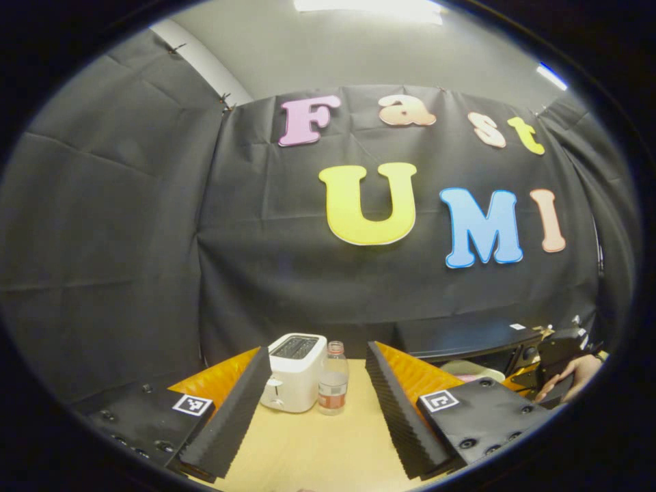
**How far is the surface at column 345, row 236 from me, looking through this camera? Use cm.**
Approximately 72.9 centimetres.

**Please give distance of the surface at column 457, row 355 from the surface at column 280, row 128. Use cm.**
Approximately 113.2 centimetres.

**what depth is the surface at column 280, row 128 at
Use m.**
Approximately 0.876 metres.

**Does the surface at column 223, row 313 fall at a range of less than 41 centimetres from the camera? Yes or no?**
No.

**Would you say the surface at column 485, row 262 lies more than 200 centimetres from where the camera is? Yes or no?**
No.

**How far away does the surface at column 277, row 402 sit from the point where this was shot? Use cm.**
Approximately 36.1 centimetres.

